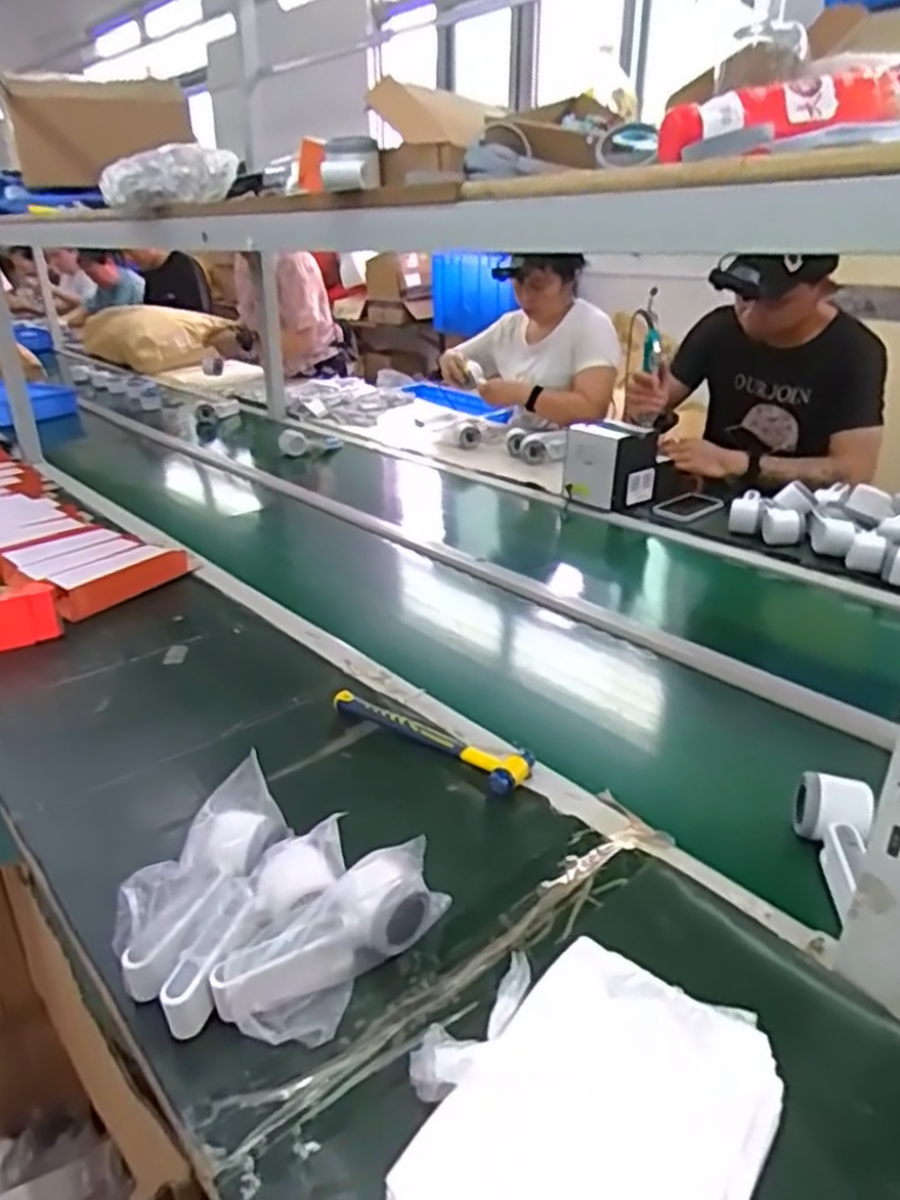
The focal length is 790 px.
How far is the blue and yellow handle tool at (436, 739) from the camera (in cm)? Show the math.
Edge pixels: (333, 704), (532, 774)
Real size across the view ~ 22.4 cm
Size in the image = sqrt((532 - 333)**2 + (774 - 704)**2) = 211 px
Distance = focal length * real size / size in the image = 790 * 22.4 / 211 = 83.9 cm
